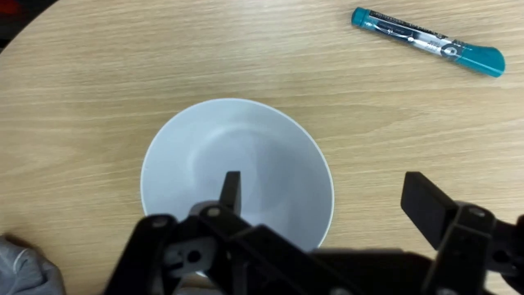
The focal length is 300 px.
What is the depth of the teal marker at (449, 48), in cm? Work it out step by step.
Real size ≈ 13.9 cm
Edge pixels: (351, 18), (505, 66)
Size in the image = √((505 - 351)² + (66 - 18)²) = 161 px
Distance = focal length × real size / size in the image = 300 × 13.9 / 161 = 25.9 cm
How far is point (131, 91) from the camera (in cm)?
31.8
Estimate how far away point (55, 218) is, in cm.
36.2
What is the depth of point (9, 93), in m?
0.332
